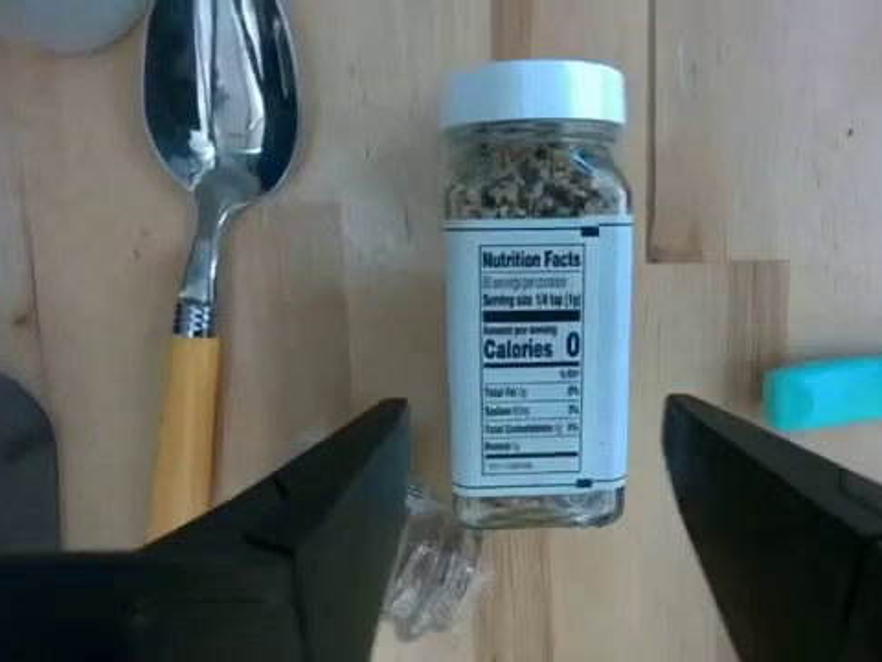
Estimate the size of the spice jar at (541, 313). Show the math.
Actual size: about 10.2 cm
Endpoints: (534, 60), (547, 524)
Size in the image = sqrt((547 - 534)^2 + (524 - 60)^2) = 464 px
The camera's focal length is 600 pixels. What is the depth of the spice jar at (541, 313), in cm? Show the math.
Distance from the camera = focal length * actual size / size in the image = 600 * 10.2 / 464 = 13.2 cm
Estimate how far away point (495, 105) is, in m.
0.13
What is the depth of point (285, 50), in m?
0.15
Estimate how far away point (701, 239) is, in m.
0.17
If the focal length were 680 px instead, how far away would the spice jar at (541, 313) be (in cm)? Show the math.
Distance from the camera = focal length * actual size / size in the image = 680 * 10.2 / 464 = 14.9 cm
